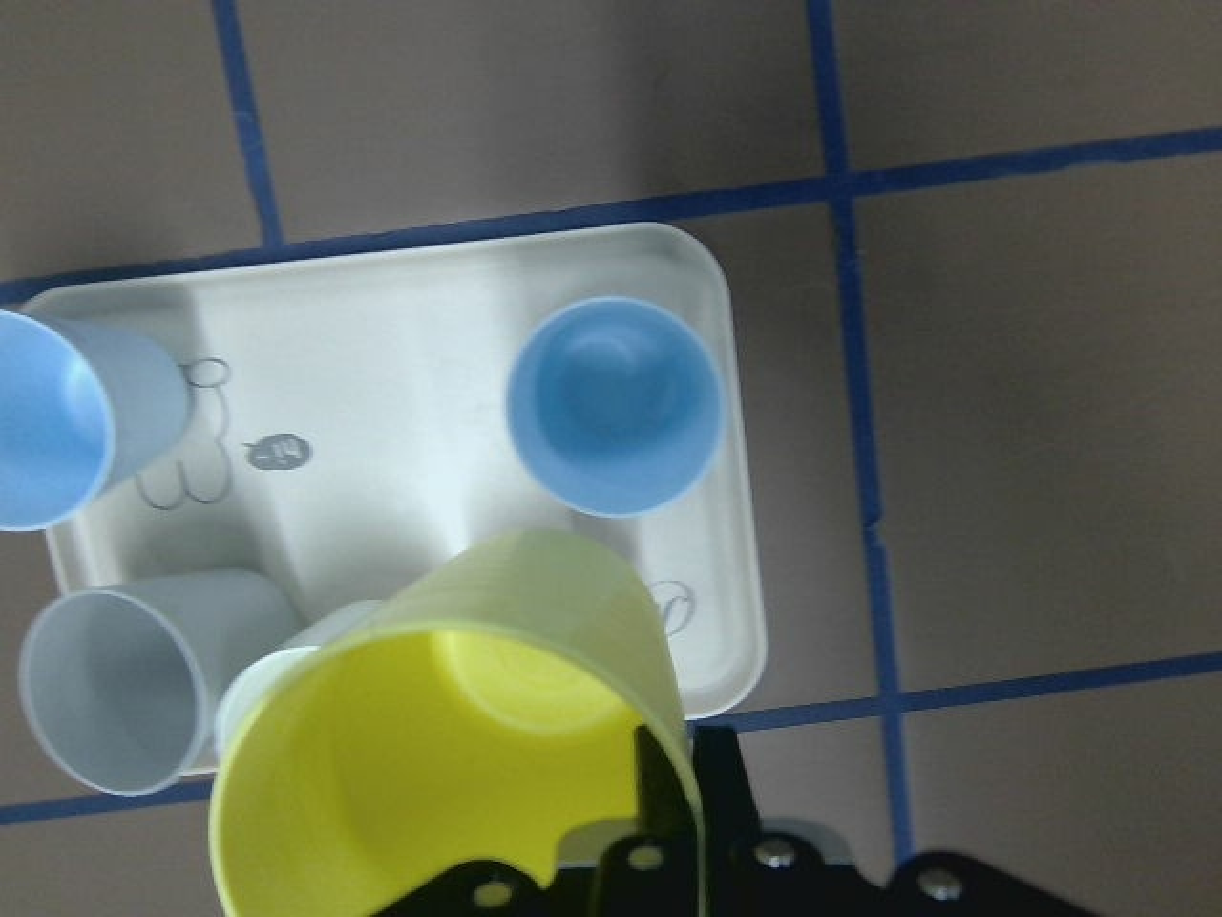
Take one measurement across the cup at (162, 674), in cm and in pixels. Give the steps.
Actual size ≈ 7.3 cm
Edge pixels: (147, 581), (179, 774)
Size in pixels = √((179 - 147)² + (774 - 581)²) = 196 px
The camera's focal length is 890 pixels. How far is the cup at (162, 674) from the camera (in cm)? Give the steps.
Depth = focal length × actual size / size in pixels = 890 × 7.3 / 196 = 33.1 cm
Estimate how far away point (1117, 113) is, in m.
0.37
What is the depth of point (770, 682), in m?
0.42
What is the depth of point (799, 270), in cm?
38.2
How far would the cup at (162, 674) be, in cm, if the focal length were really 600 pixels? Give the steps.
Depth = focal length × actual size / size in pixels = 600 × 7.3 / 196 = 22.3 cm
